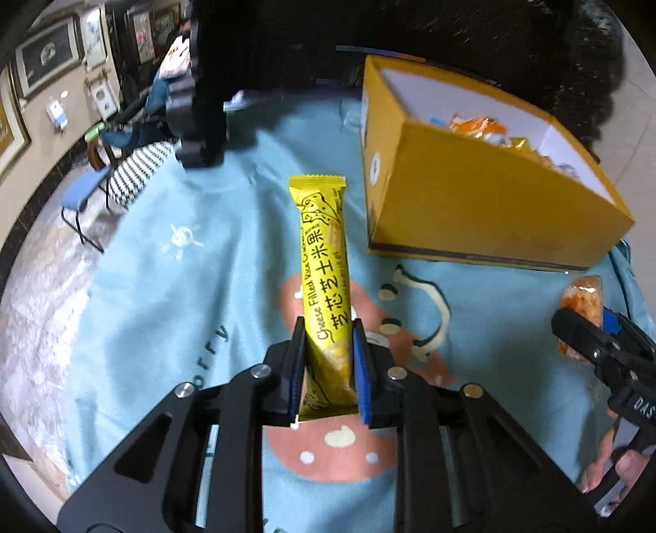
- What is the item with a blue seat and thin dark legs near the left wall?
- A chair
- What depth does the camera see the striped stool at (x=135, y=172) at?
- About 69.0 centimeters.
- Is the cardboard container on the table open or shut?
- It is open at the top.
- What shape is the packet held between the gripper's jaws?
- It is a long, narrow stick shape.
